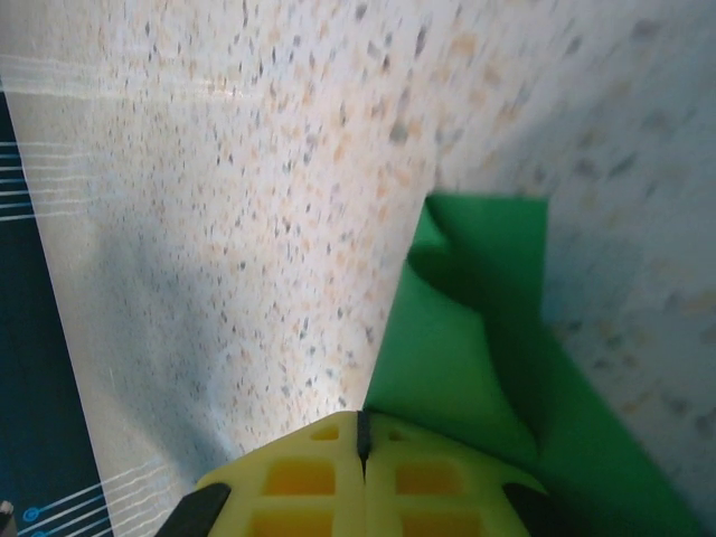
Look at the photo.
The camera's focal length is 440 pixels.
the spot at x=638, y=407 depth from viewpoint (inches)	2.1
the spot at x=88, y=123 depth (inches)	9.8
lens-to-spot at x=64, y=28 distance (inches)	9.9
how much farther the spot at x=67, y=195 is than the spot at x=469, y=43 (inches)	11.8
